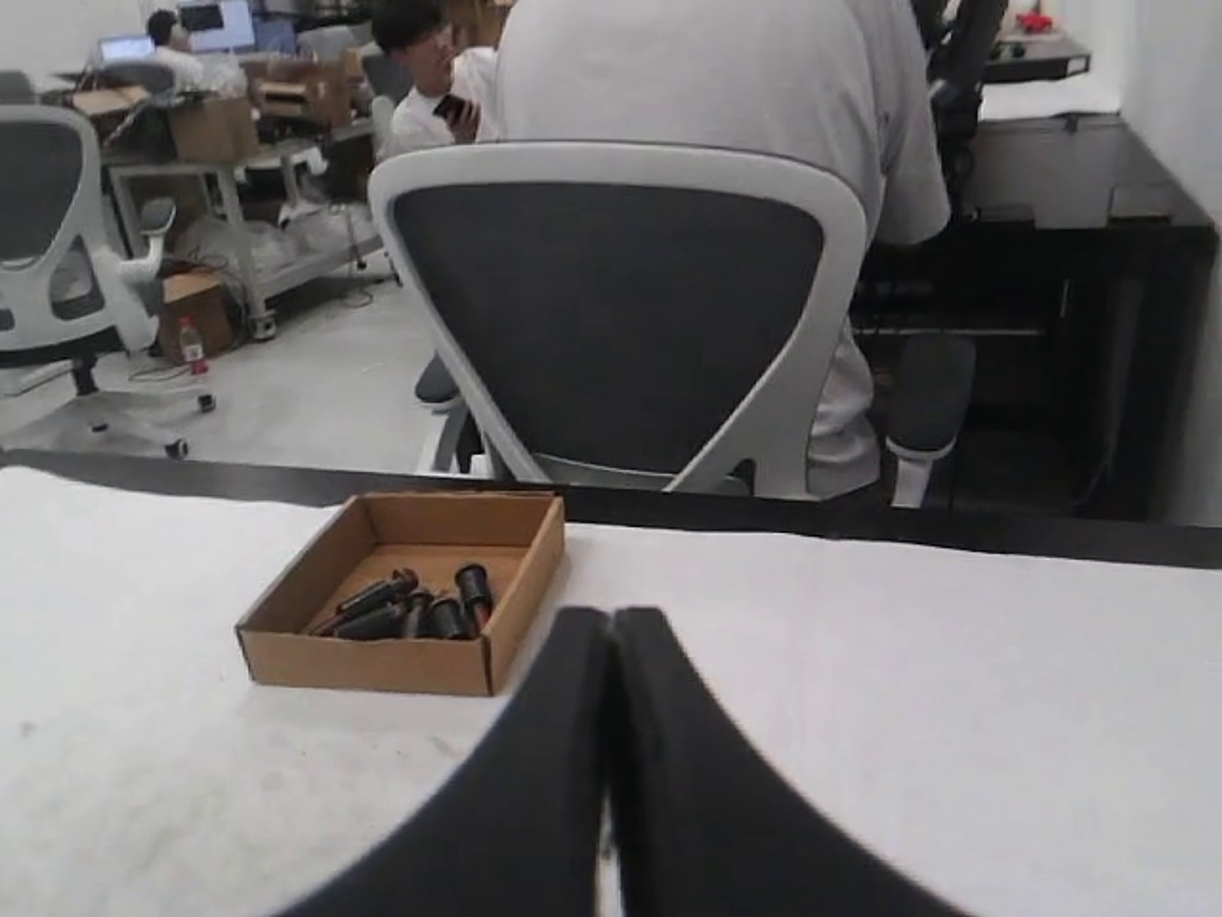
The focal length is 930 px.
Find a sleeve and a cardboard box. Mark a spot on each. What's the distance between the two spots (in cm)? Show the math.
Sleeve: at (913, 201), depth ≈ 106.5 cm
Cardboard box: at (214, 128), depth ≈ 326.4 cm
Difference across the image ≈ 186.8 cm
Depth difference = 326.4 - 106.5 = 219.9 cm
Distance = sqrt(difference across the image^2 + depth difference^2) = sqrt(186.8^2 + 219.9^2) = 288.5 cm
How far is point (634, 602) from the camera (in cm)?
57.4
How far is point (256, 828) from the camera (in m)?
0.441
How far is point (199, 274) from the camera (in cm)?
327.8
